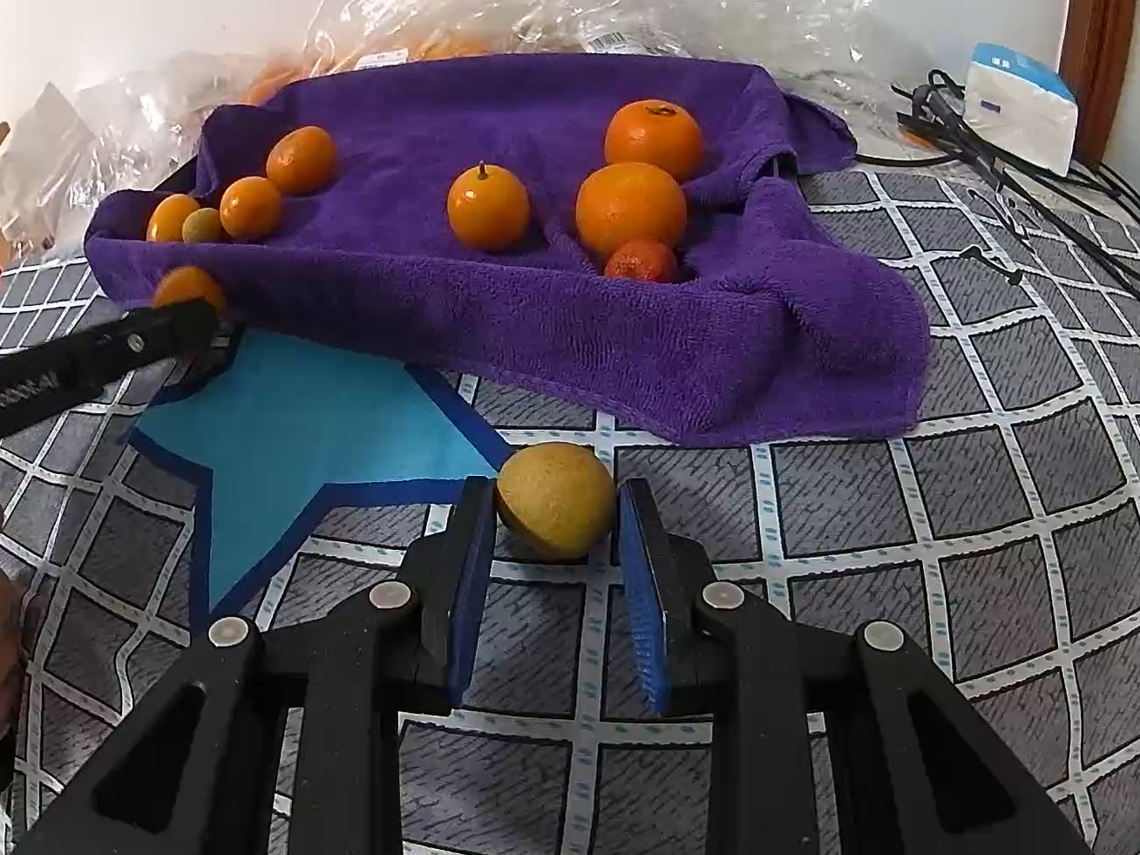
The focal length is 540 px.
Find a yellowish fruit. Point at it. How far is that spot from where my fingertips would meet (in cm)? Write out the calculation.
Where the fingertips would meet: at (560, 504), depth ≈ 12.9 cm
Yellowish fruit: at (553, 489), depth ≈ 10.9 cm
Ahead = object depth − fingertip depth = 10.9 − 12.9 = -2.0 cm
Right of the fingertips ≈ -0.2 cm
Down from the fingertips ≈ -0.9 cm
Total distance = √(ahead² + right² + down²) = √((-2.0)² + (-0.2)² + (-0.9)²) = 2.2 cm
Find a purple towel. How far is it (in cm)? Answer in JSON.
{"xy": [785, 332], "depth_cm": 12.5}
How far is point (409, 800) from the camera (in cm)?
8.2
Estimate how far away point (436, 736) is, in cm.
9.3
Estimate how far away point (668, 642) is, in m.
0.07
